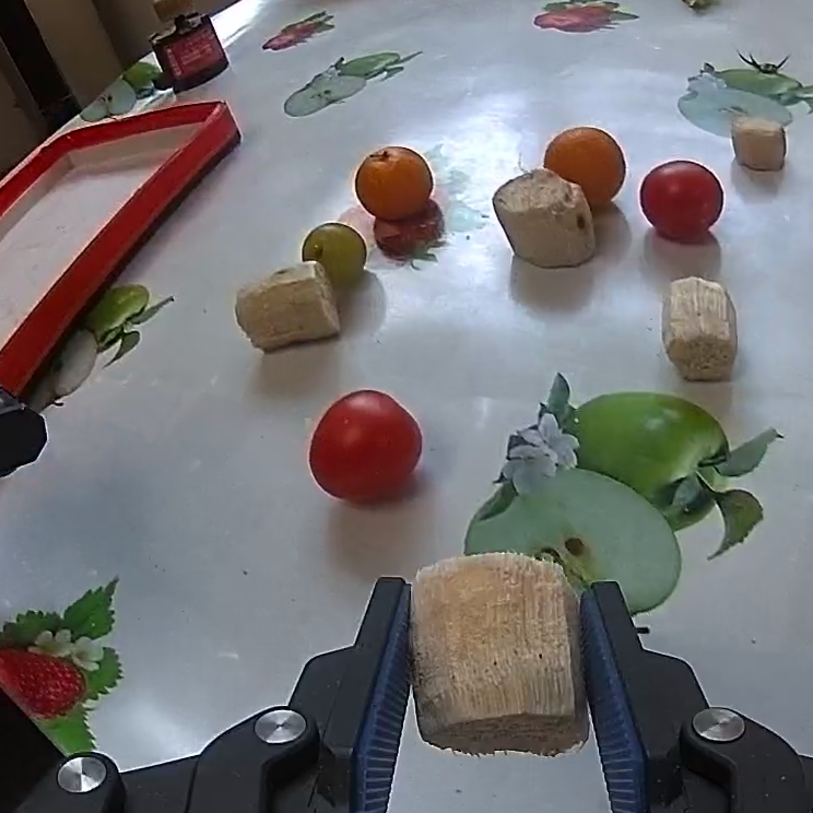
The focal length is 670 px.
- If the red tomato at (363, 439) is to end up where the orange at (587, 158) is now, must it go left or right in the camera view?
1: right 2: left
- 1: right
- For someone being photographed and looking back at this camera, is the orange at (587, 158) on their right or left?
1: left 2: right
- 1: left
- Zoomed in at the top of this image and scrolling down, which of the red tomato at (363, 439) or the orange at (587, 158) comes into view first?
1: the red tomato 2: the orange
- 2: the orange
